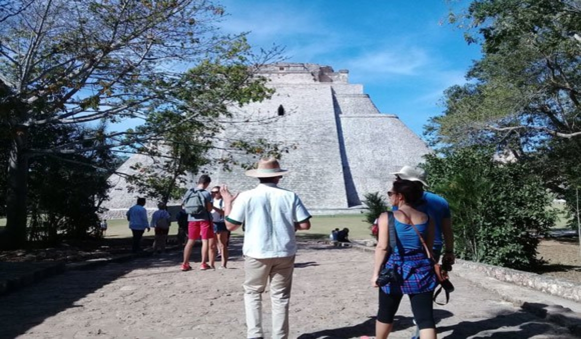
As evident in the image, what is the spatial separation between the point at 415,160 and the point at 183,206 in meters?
34.0

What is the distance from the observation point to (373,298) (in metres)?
5.37

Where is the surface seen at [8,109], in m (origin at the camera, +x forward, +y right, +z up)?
(6.74, -3.72, 0.79)

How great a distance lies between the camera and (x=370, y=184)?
37.4 m

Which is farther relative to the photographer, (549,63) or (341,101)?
(341,101)

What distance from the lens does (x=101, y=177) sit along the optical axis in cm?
1543

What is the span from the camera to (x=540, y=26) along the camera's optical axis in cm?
1059

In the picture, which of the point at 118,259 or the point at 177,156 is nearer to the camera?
the point at 118,259

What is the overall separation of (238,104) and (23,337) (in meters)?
8.60

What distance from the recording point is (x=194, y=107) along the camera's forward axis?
36.2ft

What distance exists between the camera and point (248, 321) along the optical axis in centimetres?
344

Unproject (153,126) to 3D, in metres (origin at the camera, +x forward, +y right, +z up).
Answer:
(11.22, -3.01, 0.95)

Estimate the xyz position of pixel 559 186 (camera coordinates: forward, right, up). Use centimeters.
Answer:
(1880, 992, -62)

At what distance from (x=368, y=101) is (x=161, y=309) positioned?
152 feet

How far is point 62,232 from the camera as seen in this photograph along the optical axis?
14.0 metres

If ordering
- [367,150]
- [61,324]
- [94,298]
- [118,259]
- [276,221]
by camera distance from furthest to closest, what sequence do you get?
[367,150] → [118,259] → [94,298] → [61,324] → [276,221]

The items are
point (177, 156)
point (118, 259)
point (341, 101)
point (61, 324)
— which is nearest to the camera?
point (61, 324)

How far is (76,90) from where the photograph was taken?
9617 millimetres

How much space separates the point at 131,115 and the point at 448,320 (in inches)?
331

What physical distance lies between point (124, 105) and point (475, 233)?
723 cm

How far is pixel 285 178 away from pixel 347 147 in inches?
288

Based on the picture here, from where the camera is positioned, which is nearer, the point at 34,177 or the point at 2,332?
the point at 2,332

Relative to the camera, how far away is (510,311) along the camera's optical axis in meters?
4.64
